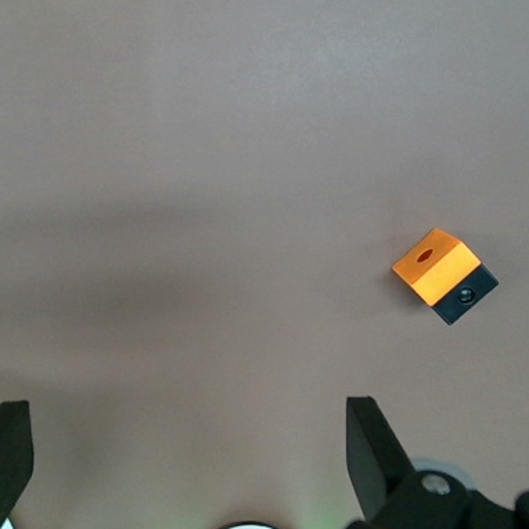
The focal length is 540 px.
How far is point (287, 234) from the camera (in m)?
0.639
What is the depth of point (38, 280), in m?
0.652
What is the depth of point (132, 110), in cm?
61.6
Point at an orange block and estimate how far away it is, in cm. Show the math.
Position in the image: (441, 259)
Opposite edges: (412, 286), (461, 242)
Size in pixels = sqrt((461 - 412)^2 + (286 - 242)^2) = 66 px
Actual size ≈ 6.9 cm
Distance from the camera = focal length * actual size / size in pixels = 540 * 6.9 / 66 = 56.5 cm
